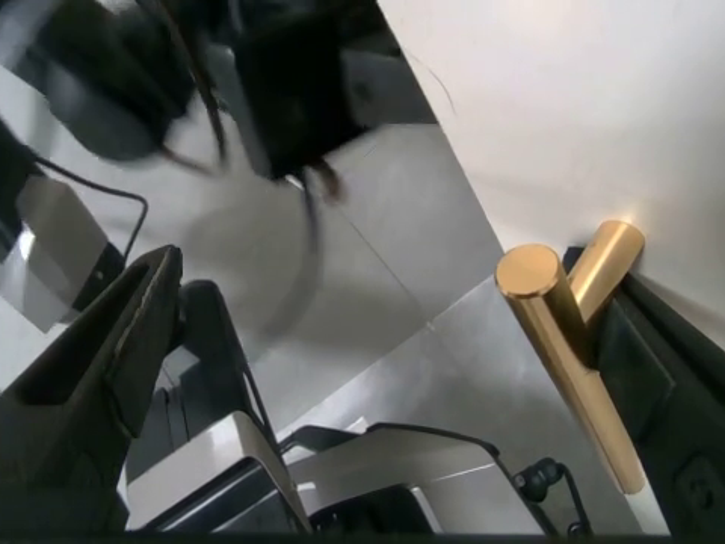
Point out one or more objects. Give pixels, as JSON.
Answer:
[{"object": "brass handle", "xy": [567, 346]}]

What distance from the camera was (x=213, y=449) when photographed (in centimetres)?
47.0

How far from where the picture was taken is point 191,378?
59.4cm

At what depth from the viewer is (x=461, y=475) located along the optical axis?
2.347ft

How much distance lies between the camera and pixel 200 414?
0.54m

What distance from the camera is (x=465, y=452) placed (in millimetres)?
733

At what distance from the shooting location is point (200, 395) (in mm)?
568

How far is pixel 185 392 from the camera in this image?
22.79 inches
